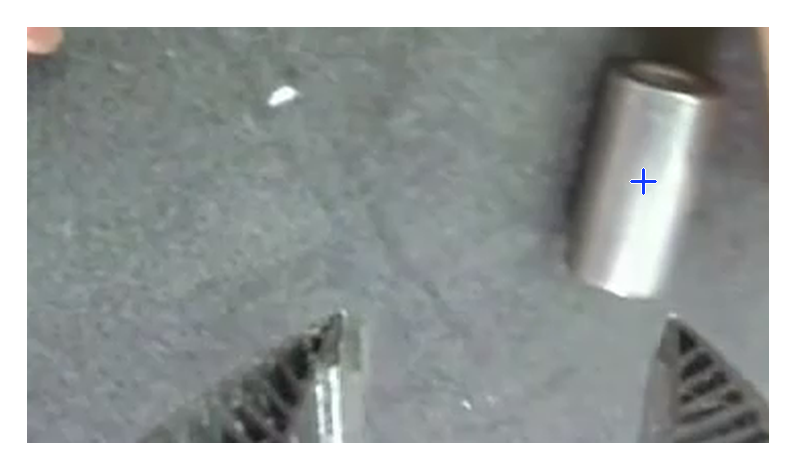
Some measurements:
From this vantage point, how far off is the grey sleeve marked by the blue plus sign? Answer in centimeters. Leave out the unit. 16.1
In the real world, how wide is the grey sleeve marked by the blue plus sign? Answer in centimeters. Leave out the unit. 2.0
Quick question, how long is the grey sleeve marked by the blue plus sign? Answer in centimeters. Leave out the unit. 4.1
